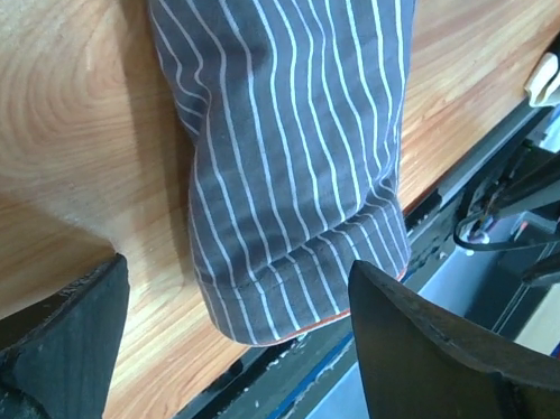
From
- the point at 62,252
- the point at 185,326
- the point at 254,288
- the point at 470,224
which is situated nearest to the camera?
the point at 62,252

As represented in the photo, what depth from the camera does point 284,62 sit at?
0.117 metres

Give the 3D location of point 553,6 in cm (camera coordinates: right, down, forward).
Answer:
(21.3, -15.9, 39.4)

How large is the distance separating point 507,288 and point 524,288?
0.079 ft

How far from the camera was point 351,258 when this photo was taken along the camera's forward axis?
16.1 cm

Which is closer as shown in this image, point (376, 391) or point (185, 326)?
point (376, 391)

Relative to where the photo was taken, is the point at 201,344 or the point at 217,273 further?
the point at 201,344

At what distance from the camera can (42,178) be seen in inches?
4.48

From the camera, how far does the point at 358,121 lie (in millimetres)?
144

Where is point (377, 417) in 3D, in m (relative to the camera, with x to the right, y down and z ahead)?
(0.023, 0.050, 0.118)

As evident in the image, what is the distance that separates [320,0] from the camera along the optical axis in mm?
121

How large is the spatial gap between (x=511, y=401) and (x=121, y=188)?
108 mm

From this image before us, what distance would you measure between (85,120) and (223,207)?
1.75 inches

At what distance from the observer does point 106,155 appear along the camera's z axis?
0.126 metres

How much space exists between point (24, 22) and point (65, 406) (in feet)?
0.253

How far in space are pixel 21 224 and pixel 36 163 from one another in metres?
0.017

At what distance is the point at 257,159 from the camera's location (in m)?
0.130

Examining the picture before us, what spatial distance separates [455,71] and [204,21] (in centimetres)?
22.6

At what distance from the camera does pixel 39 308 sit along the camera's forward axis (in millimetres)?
96

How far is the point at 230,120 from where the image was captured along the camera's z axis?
12.0 cm

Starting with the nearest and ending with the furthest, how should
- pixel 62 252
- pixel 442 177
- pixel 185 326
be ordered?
pixel 62 252
pixel 185 326
pixel 442 177

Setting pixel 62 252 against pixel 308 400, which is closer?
pixel 62 252

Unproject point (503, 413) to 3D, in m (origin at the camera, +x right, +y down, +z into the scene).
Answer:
(0.029, 0.027, 0.065)
